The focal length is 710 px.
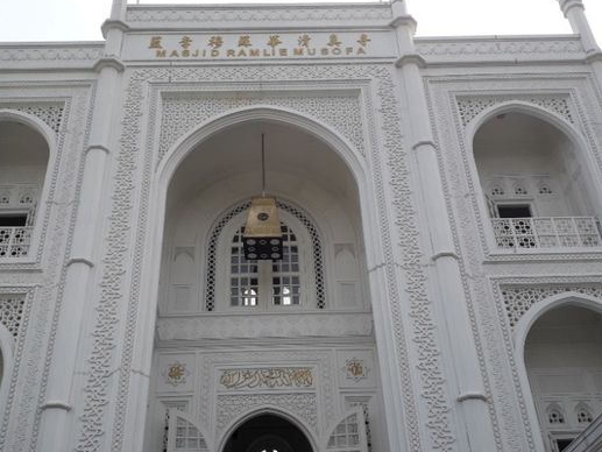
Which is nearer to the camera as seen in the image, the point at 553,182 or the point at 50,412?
the point at 50,412

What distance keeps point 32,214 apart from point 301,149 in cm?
411

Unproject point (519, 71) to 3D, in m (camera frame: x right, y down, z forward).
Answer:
(3.25, -2.30, 10.65)

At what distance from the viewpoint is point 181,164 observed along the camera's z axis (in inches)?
403

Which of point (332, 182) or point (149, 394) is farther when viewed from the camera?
point (332, 182)

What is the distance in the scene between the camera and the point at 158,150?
32.0ft

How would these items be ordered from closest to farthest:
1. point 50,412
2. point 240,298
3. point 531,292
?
1. point 50,412
2. point 531,292
3. point 240,298

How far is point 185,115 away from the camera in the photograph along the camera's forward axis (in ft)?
33.5

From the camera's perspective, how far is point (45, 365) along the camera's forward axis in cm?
787

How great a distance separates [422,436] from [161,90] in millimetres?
5993

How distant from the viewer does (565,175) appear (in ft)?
35.2

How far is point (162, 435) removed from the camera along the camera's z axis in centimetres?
915

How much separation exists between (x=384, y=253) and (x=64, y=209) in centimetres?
413

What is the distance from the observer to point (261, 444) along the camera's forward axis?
1338 cm

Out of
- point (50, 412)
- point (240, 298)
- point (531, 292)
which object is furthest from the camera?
point (240, 298)

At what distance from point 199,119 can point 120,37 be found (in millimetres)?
1929

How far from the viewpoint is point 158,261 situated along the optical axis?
891 centimetres

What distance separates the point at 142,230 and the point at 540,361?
5468 mm

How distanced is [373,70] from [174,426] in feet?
19.0

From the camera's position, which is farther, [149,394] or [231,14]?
[231,14]

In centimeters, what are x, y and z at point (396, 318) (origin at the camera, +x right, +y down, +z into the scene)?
(112, 109, 842)

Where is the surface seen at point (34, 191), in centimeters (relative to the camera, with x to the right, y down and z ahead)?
(-402, -52, 1056)

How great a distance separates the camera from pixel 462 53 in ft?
35.5
